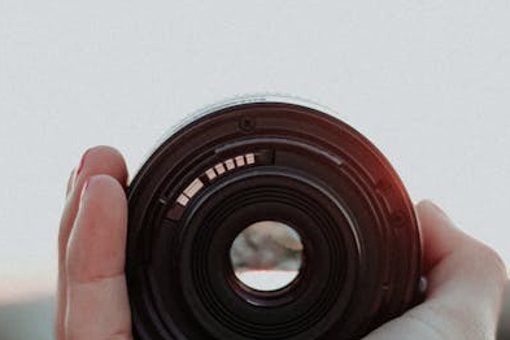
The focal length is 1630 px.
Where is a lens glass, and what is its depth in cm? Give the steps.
Position in the image: (266, 256)
Opposite edges: (234, 270), (301, 242)
Apparent size = sqrt((301 - 234)^2 + (270 - 242)^2) = 73 px
Actual size ≈ 1.7 cm
Depth = focal length * actual size / apparent size = 1630 * 1.7 / 73 = 38.0 cm
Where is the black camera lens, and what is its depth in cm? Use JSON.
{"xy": [264, 251], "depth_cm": 37.3}
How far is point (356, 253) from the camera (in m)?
0.365
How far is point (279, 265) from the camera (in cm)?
37.3
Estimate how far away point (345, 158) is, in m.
0.361
